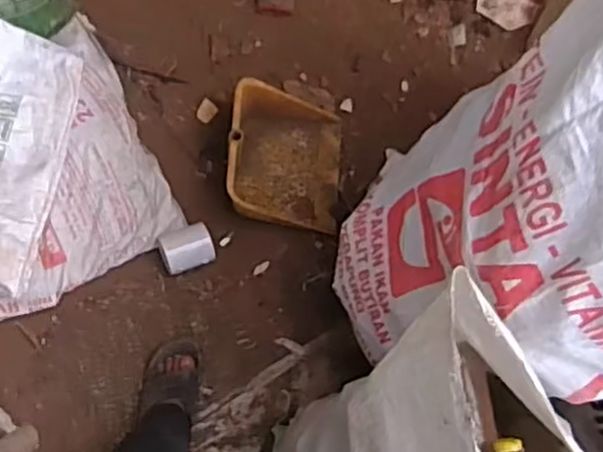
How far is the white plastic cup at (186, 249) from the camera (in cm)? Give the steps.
Opposite edges: (161, 259), (212, 239)
Actual size ~ 11.2 cm
Size in the image = sqrt((212 - 161)**2 + (259 - 239)**2) = 55 px
Focal length ~ 700 px
Depth = focal length * actual size / size in the image = 700 * 11.2 / 55 = 142.5 cm
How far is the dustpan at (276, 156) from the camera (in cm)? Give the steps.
Opposite edges: (282, 90), (282, 226)
Actual size ~ 28.7 cm
Size in the image = 226 - 90 = 136 px
Depth = focal length * actual size / size in the image = 700 * 28.7 / 136 = 147.7 cm
